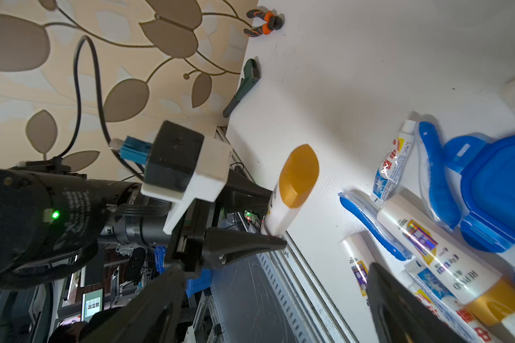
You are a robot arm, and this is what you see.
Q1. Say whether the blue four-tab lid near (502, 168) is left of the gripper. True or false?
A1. False

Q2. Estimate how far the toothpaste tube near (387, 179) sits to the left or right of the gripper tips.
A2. Right 14.1 centimetres

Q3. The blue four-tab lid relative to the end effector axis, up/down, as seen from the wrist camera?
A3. Up 0.8 centimetres

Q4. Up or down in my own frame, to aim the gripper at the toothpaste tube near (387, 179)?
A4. Down

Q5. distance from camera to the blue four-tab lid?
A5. About 16.9 centimetres

